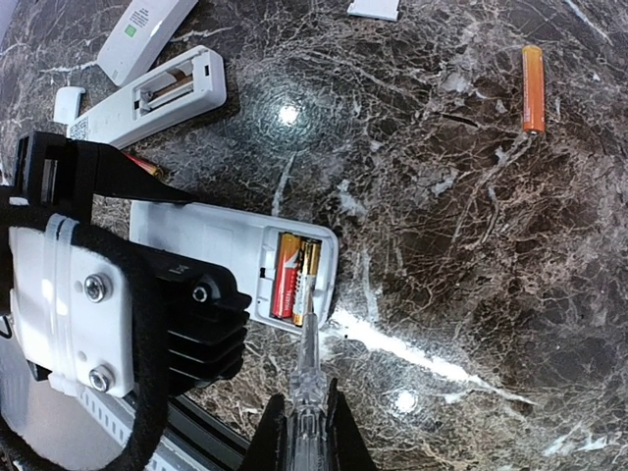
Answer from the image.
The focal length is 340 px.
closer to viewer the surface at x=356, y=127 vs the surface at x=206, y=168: The surface at x=356, y=127.
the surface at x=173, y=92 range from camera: 182 mm.
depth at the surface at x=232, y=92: 181 mm.
